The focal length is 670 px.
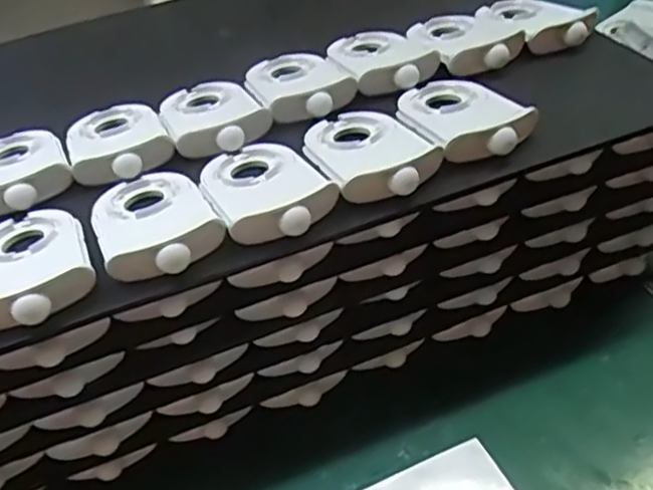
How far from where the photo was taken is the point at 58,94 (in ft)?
1.688

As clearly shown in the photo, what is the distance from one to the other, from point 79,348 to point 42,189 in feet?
0.340

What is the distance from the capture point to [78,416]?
0.350 meters

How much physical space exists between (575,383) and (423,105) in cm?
19.3

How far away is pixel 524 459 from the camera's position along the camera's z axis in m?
0.375

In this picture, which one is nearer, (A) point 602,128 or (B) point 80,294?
(B) point 80,294

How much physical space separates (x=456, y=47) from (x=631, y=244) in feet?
0.582

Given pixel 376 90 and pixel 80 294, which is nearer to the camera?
pixel 80 294

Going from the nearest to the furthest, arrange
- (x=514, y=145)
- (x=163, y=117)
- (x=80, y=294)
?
1. (x=80, y=294)
2. (x=514, y=145)
3. (x=163, y=117)

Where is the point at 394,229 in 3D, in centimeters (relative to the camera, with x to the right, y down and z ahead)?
(3.6, -0.8, 35.8)

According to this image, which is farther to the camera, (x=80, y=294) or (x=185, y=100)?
(x=185, y=100)

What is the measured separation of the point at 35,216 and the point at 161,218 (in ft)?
0.245

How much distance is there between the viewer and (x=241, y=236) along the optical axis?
328 mm

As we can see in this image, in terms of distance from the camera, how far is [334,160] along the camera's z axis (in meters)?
0.362

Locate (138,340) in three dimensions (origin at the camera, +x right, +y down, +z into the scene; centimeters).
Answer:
(-9.7, 4.9, 34.5)

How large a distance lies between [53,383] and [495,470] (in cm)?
24.0

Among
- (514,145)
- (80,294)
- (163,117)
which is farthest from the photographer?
(163,117)

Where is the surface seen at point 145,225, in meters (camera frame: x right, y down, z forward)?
(-0.092, -0.010, 0.340)

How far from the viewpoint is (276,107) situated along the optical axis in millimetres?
407

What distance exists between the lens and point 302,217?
0.323 m

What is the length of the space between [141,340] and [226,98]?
170mm

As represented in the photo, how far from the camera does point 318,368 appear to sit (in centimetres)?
39.7

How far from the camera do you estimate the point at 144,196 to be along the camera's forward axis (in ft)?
1.188
